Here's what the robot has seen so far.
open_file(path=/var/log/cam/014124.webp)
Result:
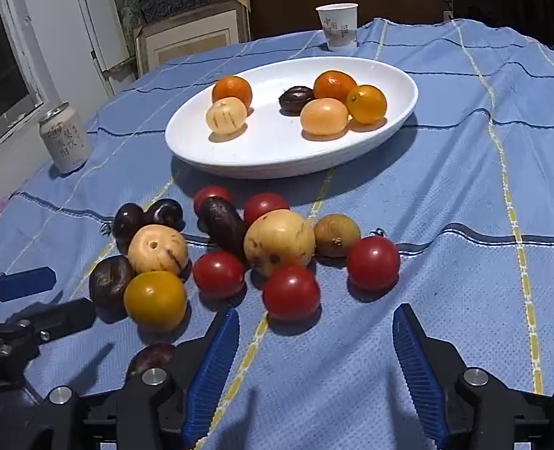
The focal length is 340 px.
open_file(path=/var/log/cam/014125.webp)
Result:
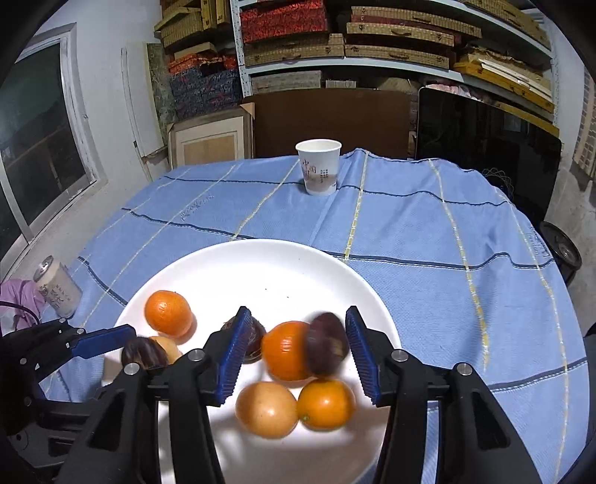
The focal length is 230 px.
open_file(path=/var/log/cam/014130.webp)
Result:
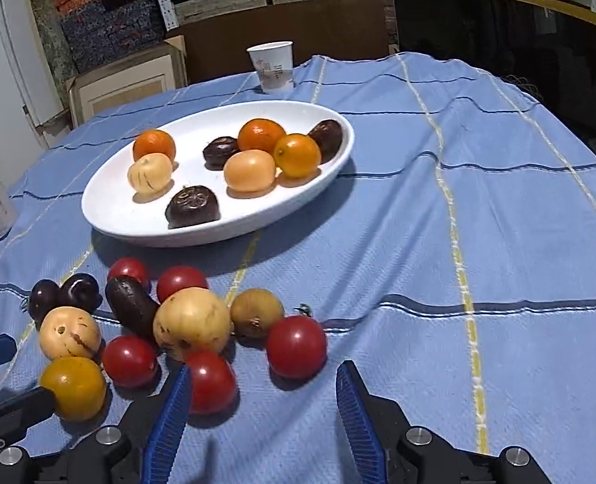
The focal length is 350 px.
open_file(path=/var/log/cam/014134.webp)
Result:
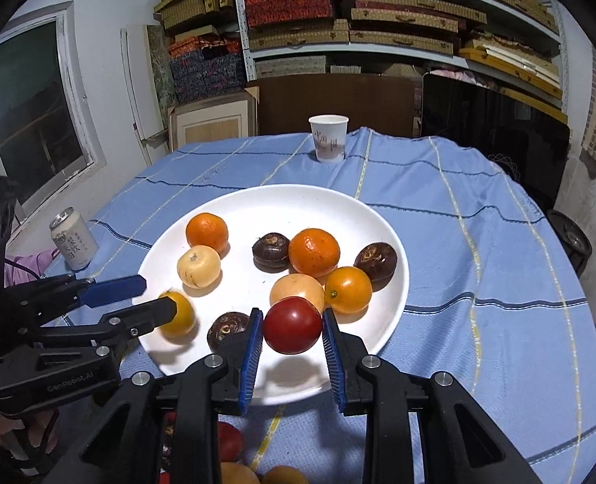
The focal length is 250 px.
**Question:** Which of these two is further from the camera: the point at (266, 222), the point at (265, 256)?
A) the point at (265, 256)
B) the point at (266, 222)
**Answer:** B) the point at (266, 222)

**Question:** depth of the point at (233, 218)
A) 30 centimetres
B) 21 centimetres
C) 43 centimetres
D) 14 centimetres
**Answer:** A) 30 centimetres

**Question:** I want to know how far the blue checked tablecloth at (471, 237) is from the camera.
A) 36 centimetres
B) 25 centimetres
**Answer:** B) 25 centimetres

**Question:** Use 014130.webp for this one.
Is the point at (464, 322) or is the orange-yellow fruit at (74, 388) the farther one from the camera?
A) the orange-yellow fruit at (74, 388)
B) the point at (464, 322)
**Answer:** B) the point at (464, 322)

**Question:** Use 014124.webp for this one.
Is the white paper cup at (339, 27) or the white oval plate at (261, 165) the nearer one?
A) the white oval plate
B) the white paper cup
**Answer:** A) the white oval plate

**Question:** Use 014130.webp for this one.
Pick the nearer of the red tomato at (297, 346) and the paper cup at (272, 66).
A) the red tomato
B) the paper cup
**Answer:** A) the red tomato

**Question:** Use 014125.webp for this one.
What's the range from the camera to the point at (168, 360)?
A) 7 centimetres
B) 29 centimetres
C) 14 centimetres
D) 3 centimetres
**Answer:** C) 14 centimetres

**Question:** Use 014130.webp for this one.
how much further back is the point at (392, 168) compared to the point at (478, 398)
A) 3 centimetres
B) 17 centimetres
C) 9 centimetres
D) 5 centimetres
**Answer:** B) 17 centimetres

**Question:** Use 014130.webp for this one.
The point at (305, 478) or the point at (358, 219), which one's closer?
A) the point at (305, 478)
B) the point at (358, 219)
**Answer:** A) the point at (305, 478)

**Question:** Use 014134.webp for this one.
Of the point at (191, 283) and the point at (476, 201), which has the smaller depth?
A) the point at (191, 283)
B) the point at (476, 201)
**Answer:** A) the point at (191, 283)

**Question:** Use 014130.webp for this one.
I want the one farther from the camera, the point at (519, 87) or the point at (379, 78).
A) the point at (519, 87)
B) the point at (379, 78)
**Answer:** A) the point at (519, 87)

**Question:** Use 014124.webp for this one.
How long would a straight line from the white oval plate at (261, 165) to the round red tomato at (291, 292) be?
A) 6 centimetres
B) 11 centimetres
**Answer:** B) 11 centimetres

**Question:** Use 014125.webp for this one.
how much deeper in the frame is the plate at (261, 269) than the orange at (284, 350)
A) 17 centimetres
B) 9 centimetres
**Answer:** B) 9 centimetres

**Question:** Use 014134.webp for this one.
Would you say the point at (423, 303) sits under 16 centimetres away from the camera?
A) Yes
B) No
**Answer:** B) No

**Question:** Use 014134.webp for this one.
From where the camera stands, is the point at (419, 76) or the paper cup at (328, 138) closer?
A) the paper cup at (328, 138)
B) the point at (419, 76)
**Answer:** A) the paper cup at (328, 138)

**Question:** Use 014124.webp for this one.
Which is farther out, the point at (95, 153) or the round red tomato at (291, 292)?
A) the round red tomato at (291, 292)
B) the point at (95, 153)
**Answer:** B) the point at (95, 153)

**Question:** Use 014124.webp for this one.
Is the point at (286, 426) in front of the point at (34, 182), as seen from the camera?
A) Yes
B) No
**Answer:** A) Yes

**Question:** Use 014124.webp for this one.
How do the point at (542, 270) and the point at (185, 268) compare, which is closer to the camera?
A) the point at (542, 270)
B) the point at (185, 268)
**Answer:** A) the point at (542, 270)

